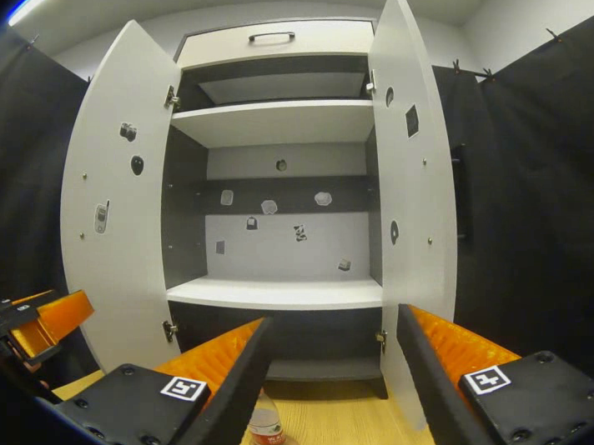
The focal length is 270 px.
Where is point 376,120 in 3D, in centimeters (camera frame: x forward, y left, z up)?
(52.0, -17.0, 25.1)

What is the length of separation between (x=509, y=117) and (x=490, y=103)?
16.7cm

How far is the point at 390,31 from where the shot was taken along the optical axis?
33.6 centimetres

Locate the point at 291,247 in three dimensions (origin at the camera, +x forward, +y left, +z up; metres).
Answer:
(0.851, 0.018, -0.093)

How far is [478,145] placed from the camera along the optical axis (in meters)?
0.96

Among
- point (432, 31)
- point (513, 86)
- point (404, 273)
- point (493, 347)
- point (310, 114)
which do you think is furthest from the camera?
point (432, 31)

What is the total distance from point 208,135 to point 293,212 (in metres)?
0.38

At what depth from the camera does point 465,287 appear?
3.161 feet

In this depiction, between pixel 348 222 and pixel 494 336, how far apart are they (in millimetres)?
1023

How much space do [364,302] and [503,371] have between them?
0.49m

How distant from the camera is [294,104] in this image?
1.786 ft

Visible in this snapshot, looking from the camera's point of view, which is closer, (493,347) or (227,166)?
(493,347)

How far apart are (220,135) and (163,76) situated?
27.4 cm

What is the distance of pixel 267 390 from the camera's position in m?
0.63

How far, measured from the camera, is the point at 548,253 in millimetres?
726

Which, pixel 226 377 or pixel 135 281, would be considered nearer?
pixel 226 377

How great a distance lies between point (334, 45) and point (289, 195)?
52.8cm

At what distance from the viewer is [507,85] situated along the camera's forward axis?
2.750 ft

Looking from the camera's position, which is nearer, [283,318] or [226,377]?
[226,377]

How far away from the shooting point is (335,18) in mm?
528

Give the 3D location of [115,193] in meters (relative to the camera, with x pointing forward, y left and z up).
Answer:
(0.411, 0.340, 0.051)

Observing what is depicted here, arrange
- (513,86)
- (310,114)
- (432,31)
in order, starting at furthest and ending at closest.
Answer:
(432,31) → (513,86) → (310,114)

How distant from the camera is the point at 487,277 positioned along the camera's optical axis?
945 millimetres
